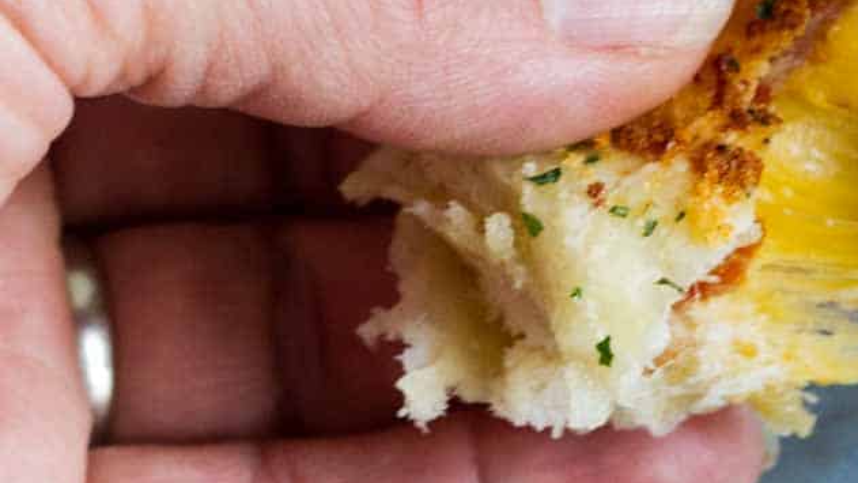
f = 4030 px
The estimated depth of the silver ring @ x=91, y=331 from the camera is 37 cm.
